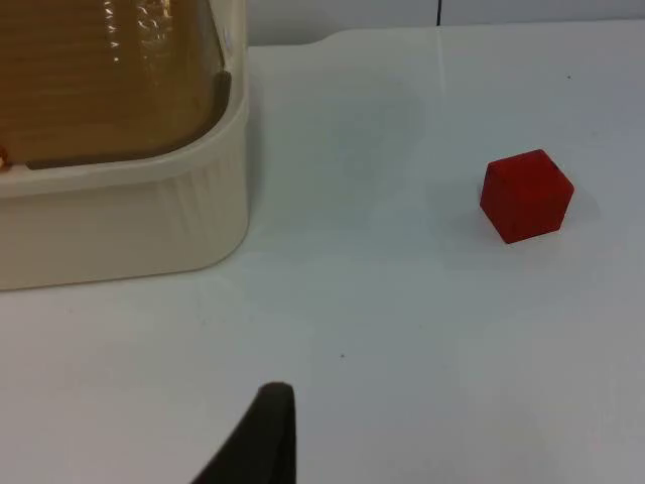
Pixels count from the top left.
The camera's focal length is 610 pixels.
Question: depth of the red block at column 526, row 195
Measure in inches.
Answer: 18.8 in

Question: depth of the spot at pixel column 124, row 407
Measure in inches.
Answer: 16.9 in

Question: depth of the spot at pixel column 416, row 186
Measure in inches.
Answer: 22.2 in

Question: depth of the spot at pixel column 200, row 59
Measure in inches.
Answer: 17.1 in

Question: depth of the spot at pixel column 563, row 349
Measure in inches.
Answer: 17.4 in

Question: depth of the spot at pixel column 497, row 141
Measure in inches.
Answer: 23.5 in

